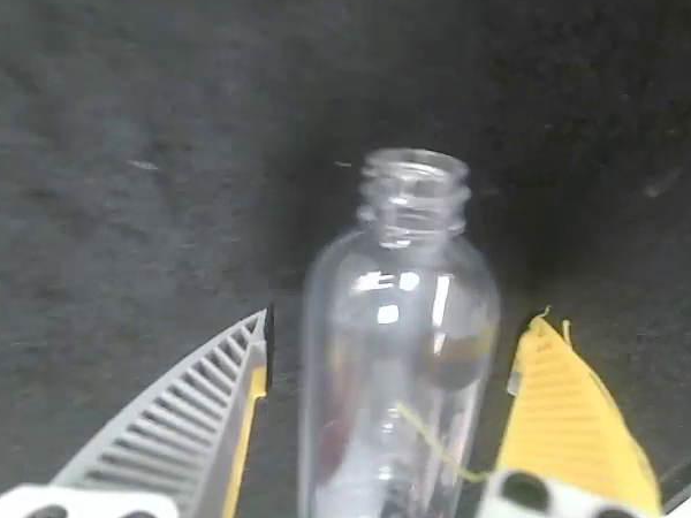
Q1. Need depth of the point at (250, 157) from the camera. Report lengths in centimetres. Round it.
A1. 12 cm

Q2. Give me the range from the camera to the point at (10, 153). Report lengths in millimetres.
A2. 115 mm

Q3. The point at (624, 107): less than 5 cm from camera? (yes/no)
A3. no

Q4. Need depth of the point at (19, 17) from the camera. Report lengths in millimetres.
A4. 103 mm

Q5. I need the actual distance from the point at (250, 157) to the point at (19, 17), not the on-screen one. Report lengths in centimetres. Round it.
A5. 5 cm

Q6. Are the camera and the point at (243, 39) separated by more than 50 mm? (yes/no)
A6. yes

